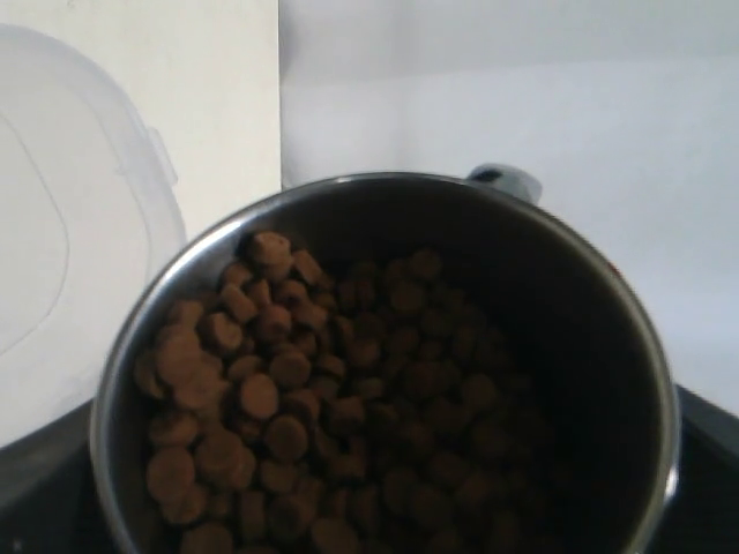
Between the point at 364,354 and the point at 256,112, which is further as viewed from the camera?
the point at 256,112

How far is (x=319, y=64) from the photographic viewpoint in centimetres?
47.0

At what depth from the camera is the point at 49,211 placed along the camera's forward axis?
12.45 inches

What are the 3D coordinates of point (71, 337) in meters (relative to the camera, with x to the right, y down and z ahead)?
(-0.171, 0.048, 0.330)

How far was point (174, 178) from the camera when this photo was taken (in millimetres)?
400

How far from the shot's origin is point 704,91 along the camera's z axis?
0.347 meters

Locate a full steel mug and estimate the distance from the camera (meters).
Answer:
(599, 381), 0.088 meters

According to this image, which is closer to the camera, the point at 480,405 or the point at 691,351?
the point at 480,405

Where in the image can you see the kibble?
(290, 391)

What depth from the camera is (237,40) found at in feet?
1.448

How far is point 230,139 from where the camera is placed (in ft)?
1.456

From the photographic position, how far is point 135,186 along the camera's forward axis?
0.369 meters

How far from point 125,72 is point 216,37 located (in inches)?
3.61

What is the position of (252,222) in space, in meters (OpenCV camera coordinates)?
(-0.020, -0.005, 0.097)

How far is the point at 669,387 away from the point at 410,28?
1.316 ft

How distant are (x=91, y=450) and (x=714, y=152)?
1.237 ft

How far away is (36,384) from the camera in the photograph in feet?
1.022

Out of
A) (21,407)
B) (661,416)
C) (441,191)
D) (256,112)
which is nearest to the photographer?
(661,416)
